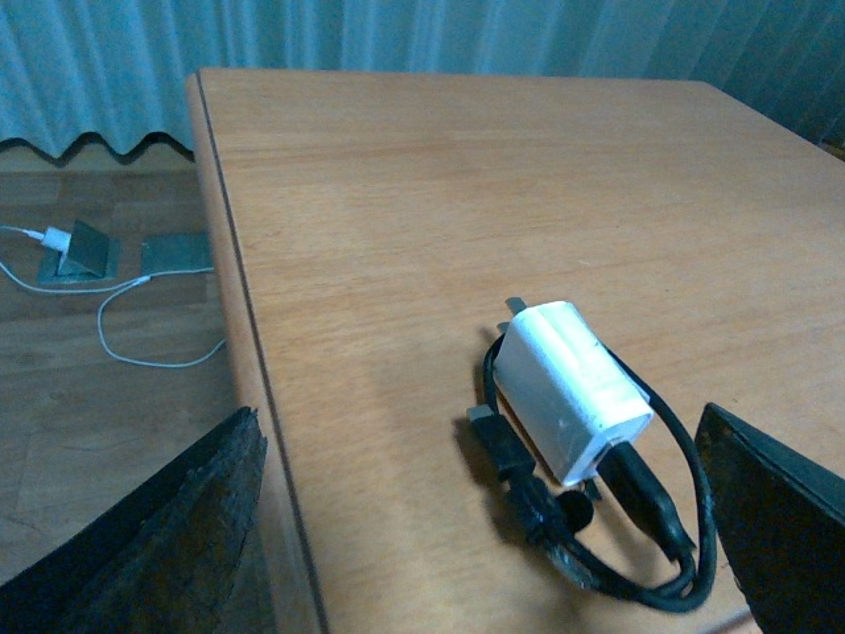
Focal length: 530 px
Input: Does reaching the white plug @ 571,395 mean moving the hand left or right?
Output: right
